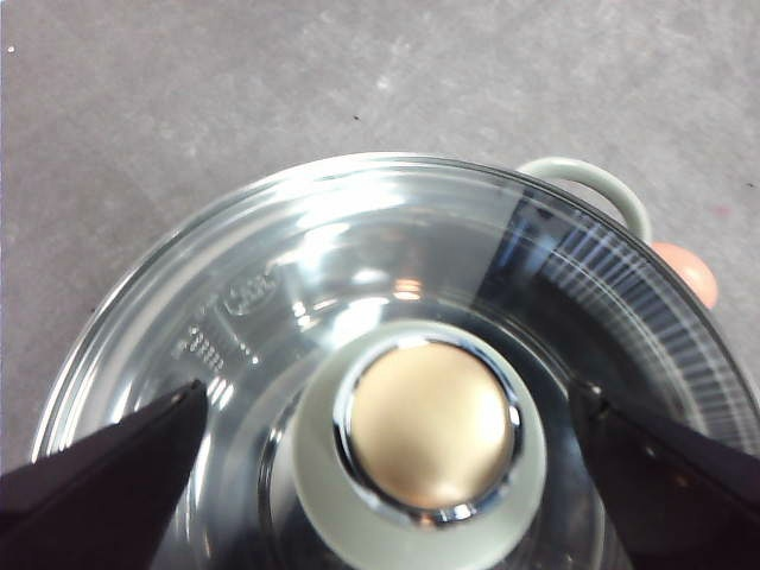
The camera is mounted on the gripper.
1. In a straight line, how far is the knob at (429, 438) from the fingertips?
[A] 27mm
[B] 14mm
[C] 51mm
[B] 14mm
